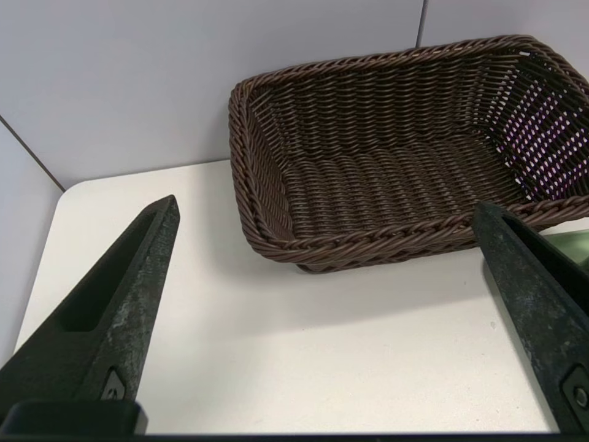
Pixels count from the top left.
Query: Using depth, how far is the dark brown basket located at x=424, y=154 from pixel x=362, y=96?
[a] 13in
[b] 4in
[c] 25in
[d] 7in
Result: [b] 4in
Query: Which is farther out, the dark brown basket located at x=424, y=154 or pixel x=218, y=35?
[a] pixel x=218, y=35
[b] the dark brown basket located at x=424, y=154
Result: [b] the dark brown basket located at x=424, y=154
Query: Which object has the greater depth, pixel x=230, y=83 or pixel x=85, y=192?
[a] pixel x=85, y=192
[b] pixel x=230, y=83
Result: [a] pixel x=85, y=192
Query: Is pixel x=177, y=38 more than 20in from where the picture was taken?
[a] Yes
[b] No
Result: [b] No
Query: Straight-line distance, pixel x=153, y=359 to pixel x=177, y=38?
[a] 3in
[b] 2in
[c] 11in
[d] 6in
Result: [c] 11in
Query: Which is nearest the camera out of pixel x=362, y=96 and pixel x=153, y=359?
[a] pixel x=153, y=359
[b] pixel x=362, y=96
Result: [a] pixel x=153, y=359
